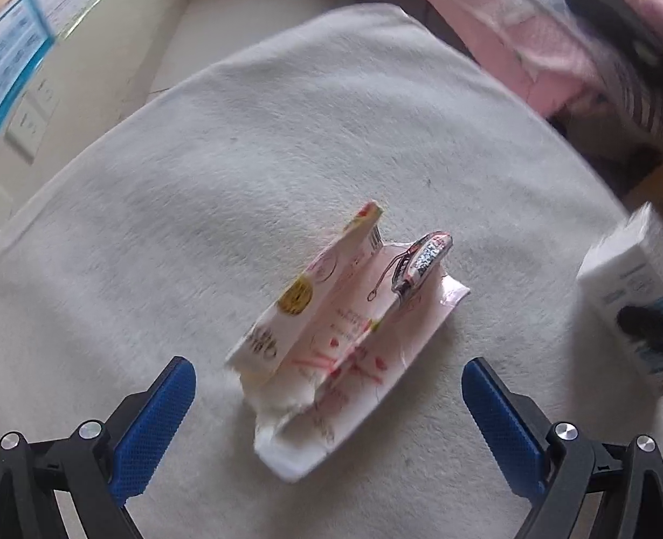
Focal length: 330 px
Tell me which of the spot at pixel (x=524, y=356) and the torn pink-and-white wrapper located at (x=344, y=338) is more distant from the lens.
the spot at pixel (x=524, y=356)
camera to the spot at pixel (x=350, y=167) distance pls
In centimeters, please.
17.4 centimeters
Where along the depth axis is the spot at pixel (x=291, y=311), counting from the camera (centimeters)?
11.6 centimeters
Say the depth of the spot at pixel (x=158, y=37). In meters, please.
0.815 meters
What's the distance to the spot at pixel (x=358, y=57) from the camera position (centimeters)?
20.7 centimeters
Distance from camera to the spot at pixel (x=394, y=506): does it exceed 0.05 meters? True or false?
true
